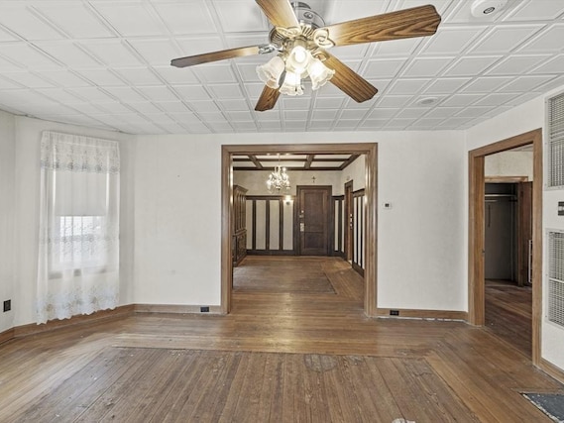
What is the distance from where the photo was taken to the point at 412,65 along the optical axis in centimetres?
222

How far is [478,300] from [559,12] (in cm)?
329

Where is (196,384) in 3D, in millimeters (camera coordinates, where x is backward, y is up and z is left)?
(-2435, -1473, 726)

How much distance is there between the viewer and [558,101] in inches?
102

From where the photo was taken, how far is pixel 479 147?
12.0 feet

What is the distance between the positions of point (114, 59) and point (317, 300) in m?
4.04

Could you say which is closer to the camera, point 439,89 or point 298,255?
point 439,89

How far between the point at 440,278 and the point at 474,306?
495 millimetres

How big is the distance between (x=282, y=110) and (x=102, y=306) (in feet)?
11.4

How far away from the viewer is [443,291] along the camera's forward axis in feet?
13.0

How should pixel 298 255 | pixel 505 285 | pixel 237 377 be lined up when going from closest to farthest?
pixel 237 377, pixel 505 285, pixel 298 255

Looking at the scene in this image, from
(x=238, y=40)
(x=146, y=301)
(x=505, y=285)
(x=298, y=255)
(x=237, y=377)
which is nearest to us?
(x=238, y=40)

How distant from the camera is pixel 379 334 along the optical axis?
136 inches

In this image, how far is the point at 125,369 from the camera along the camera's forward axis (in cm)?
266

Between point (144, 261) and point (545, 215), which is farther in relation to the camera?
point (144, 261)

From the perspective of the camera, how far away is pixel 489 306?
4408mm

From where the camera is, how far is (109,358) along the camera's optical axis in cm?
284

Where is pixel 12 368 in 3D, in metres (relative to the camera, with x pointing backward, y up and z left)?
(-2.66, -1.47, 2.53)

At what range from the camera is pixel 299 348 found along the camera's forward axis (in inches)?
121

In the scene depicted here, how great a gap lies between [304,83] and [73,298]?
3.79 m

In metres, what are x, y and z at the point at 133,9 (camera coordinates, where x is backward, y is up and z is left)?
(-1.61, 1.14, 0.84)

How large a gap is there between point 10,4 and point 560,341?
184 inches

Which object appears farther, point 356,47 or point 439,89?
point 439,89
